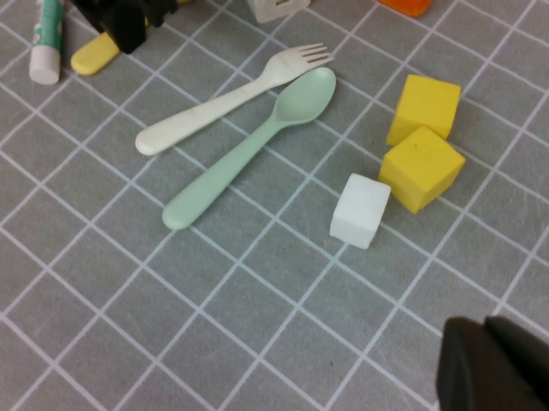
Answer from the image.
<question>Tell me the distance between the camera and the spoon at column 257, row 141.</question>
<answer>14.2 in</answer>
<question>I want to know how far the point at column 390, row 330 is from the camera.</question>
<answer>12.7 in</answer>
<question>The point at column 91, row 134 or the point at column 398, row 146, farther from camera?</question>
<answer>The point at column 91, row 134</answer>
<question>Depth reading at the point at column 514, row 236?</question>
<answer>13.5 in</answer>
